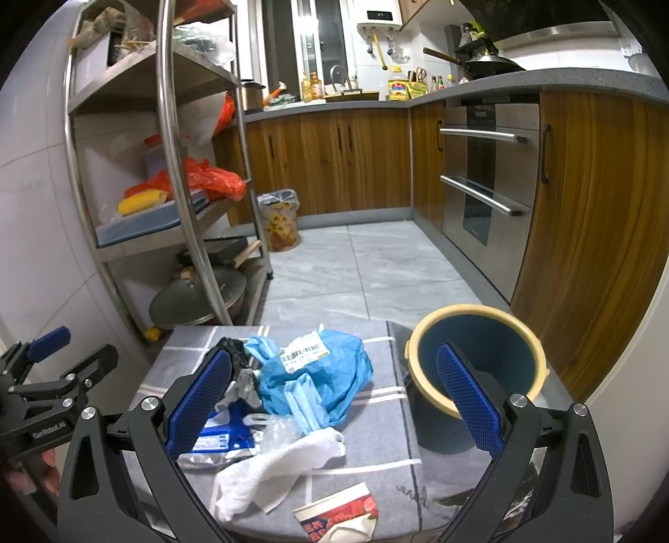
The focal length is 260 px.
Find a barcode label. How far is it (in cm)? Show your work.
Location: (305, 349)
Edge pixels: (282, 362), (322, 340)
Apparent span = sqrt((322 - 282)**2 + (362 - 340)**2) = 46 px
Actual span ~ 7.5 cm
Depth = focal length * actual span / apparent span = 260 * 7.5 / 46 = 42.4 cm
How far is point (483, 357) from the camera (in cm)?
48.6
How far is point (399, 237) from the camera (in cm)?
145.5
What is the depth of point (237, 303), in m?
0.683
